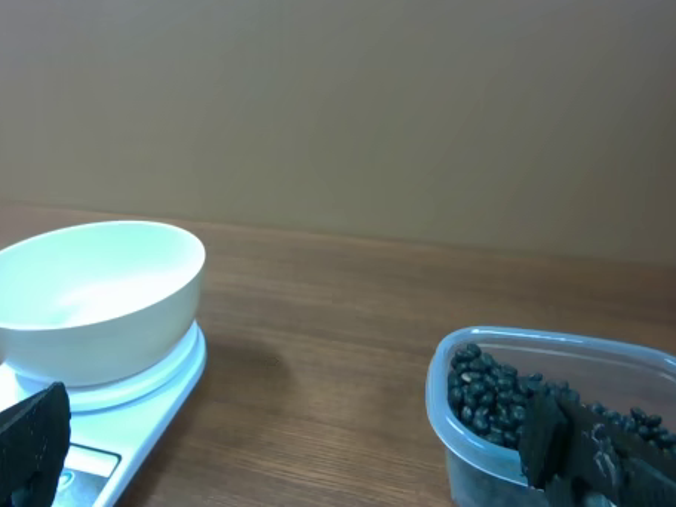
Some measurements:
If the hand sits mid-frame, which side of it, left or right, has less room to spare because of the white scale at <122, 409>?
Left.

Would a small pan to the right move the white bowl at <79, 300> closer to the edge of the picture?
Yes.

